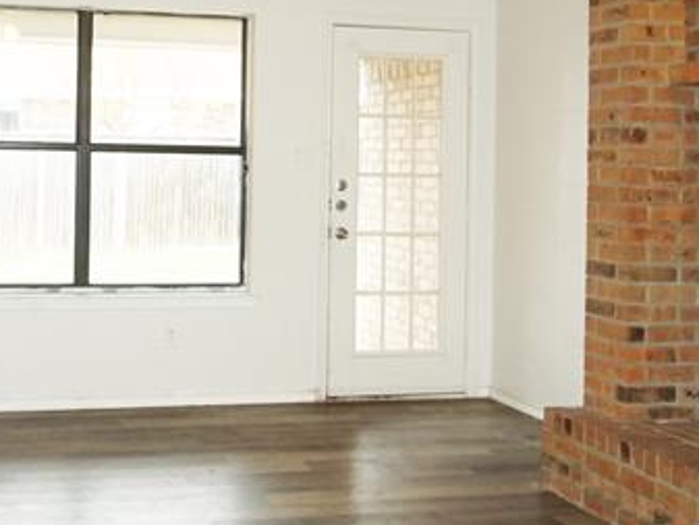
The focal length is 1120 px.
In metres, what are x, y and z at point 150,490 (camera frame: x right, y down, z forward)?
(-0.76, 0.86, 4.25)

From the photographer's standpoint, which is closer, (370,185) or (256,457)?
(256,457)

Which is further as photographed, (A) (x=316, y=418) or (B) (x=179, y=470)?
(A) (x=316, y=418)

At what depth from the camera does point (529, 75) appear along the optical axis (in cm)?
576

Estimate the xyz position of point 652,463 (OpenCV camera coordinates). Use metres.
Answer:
(0.98, 0.65, 3.93)

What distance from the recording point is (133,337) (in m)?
5.56

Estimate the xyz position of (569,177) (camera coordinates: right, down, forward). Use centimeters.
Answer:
(103, -42, 549)

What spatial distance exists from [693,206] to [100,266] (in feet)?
9.11

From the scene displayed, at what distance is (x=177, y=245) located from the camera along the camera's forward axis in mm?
5657

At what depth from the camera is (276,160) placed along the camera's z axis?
5741mm

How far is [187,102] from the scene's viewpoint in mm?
5625

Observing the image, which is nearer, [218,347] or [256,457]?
[256,457]

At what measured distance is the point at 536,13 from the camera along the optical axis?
5687 mm

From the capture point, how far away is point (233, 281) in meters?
5.77

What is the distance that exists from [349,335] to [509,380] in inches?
33.5

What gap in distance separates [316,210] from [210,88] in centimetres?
84

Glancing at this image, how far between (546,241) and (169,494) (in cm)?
238

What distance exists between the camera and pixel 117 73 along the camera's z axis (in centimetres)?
550

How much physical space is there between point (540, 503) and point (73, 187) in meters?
2.64

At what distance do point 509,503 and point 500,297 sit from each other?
6.22 ft

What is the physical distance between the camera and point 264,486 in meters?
4.40
